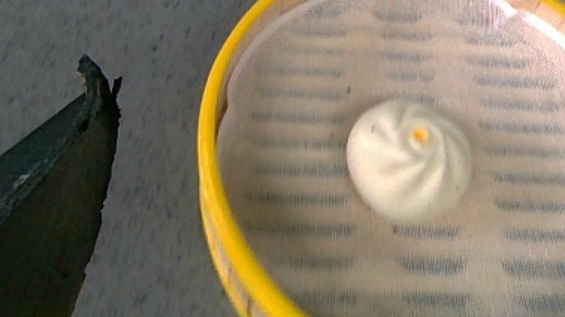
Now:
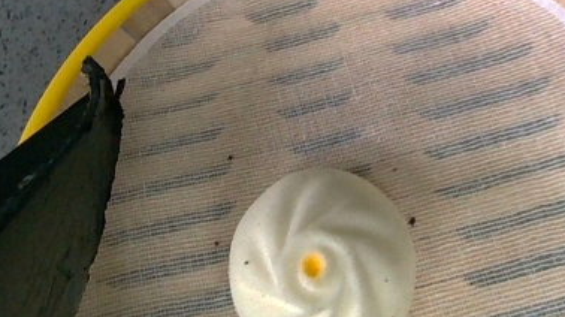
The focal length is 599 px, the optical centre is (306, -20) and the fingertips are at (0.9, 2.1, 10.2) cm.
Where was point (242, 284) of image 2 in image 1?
[365, 143]
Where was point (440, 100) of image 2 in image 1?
[492, 97]
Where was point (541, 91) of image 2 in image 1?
[559, 109]
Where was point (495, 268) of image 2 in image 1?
[515, 201]
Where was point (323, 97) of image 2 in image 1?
[416, 73]
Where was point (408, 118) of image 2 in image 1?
[471, 101]
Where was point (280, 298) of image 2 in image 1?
[395, 149]
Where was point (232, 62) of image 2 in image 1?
[358, 36]
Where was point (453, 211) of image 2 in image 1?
[492, 161]
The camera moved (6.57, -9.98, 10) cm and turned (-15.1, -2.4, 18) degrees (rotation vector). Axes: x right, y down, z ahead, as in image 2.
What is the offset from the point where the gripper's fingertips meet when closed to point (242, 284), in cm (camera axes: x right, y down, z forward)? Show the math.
In image 1: (365, 143)
Lens distortion: small
Corrected for the turn = (365, 143) rotated by (15.1, 2.4, -18) degrees = (410, -45)
Parallax in y = -45 − 284 = -329 px
Pixels from centre = -45 − (-20) = -25 px
Depth = (focal length × move down − pixels from centre × move ahead) / parallax = (599 × (-9.98) − (-25) × 10) / (-329) = (-5978.02 − (-250)) / (-329) = -5728.02 / (-329) = 17.4 cm
Right of the camera = (x − centre x) × depth / focal length = (242 − 306) × 17.4 / 599 = -1.9 cm
Down from the camera = (y − centre y) × depth / focal length = (284 − (-20)) × 17.4 / 599 = 8.8 cm
Offset = (right, down, depth) − fingertips = (-1.9, 8.8, 17.4) − (0.9, 2.1, 10.2) = (-2.8, 6.7, 7.2) cm
Would the fingertips close on that exact spot? no
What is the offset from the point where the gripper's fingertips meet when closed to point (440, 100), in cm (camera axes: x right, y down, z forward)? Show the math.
In image 1: (492, 97)
Lens distortion: small
Corrected for the turn = (492, 97) rotated by (15.1, 2.4, -18) degrees = (522, -127)
Parallax in y = -127 − 100 = -227 px
Pixels from centre = -127 − (-20) = -107 px
Depth = (focal length × move down − pixels from centre × move ahead) / parallax = (599 × (-9.98) − (-107) × 10) / (-227) = (-5978.02 − (-1070)) / (-227) = -4908.02 / (-227) = 21.6 cm
Right of the camera = (x − centre x) × depth / focal length = (440 − 306) × 21.6 / 599 = 4.8 cm
Down from the camera = (y − centre y) × depth / focal length = (100 − (-20)) × 21.6 / 599 = 4.3 cm
Offset = (right, down, depth) − fingertips = (4.8, 4.3, 21.6) − (0.9, 2.1, 10.2) = (3.9, 2.2, 11.4) cm
Would the fingertips close on that exact spot? no
